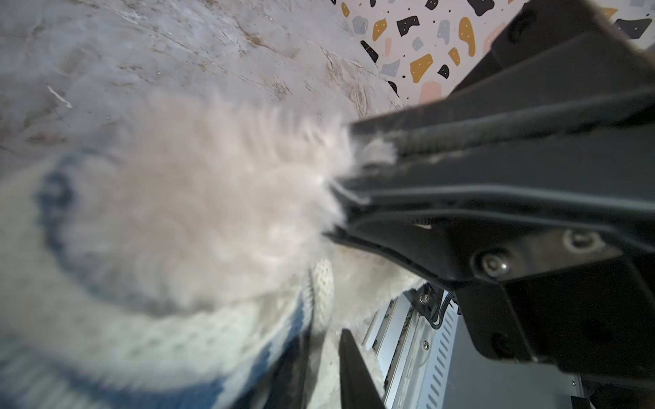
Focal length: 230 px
what is distance of the point at 367,377 to the camera
Answer in centimeters.
=> 6.8 cm.
what is distance of the point at 498,243 to the camera
Answer in centimeters.
=> 6.8 cm.
what is distance of the point at 502,341 to the camera
Answer in centimeters.
=> 7.9 cm.
what is distance of the point at 371,322 to the camera
Answer in centimeters.
=> 25.2 cm.
what is distance of the point at 188,82 to the camera
Answer in centimeters.
=> 22.4 cm.
what is distance of the point at 440,315 to the camera
Answer in centimeters.
=> 30.9 cm.
